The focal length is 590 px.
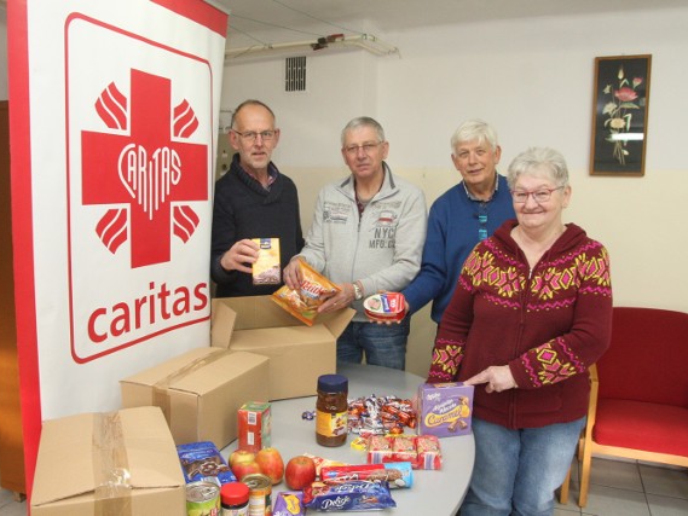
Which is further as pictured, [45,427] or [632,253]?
[632,253]

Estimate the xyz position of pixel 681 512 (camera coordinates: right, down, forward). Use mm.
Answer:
(1605, 1215, 2825)

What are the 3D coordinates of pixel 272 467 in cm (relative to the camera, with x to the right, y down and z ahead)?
(-16, 47, 132)

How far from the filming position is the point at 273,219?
2272 mm

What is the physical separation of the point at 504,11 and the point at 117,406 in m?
2.81

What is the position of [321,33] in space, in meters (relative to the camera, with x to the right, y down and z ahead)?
(-0.14, -1.39, 3.61)

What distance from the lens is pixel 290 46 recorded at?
360 cm

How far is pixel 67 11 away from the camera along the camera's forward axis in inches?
52.8

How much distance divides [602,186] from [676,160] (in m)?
0.37

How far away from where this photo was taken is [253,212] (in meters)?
2.23

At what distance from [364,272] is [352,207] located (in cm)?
26

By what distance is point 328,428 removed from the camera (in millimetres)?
1503

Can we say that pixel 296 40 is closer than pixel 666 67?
No

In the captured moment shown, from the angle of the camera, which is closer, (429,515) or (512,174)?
(429,515)

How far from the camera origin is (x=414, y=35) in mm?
3535

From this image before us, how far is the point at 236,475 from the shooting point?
50.5 inches

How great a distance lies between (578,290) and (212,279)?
1269mm

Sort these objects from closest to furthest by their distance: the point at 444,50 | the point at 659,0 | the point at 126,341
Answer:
the point at 126,341
the point at 659,0
the point at 444,50

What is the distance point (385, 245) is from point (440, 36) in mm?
1792

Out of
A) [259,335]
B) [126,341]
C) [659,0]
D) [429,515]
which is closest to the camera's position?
[429,515]

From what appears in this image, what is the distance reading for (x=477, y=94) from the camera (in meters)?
3.41

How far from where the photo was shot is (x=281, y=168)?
3884 mm

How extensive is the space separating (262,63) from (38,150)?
2744mm
